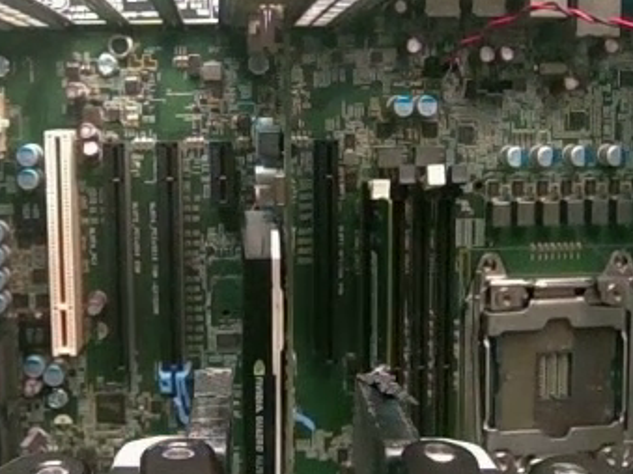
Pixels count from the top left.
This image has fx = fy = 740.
(1) is the camera less than 700 mm away from the CPU socket near <551, 364>
Answer yes or no.
Solution: yes
(2) distance from camera to the gpu near <260, 355>?
Solution: roughly 230 mm
(3) Estimate the camera's range to pixel <98, 157>.
Solution: roughly 277 mm
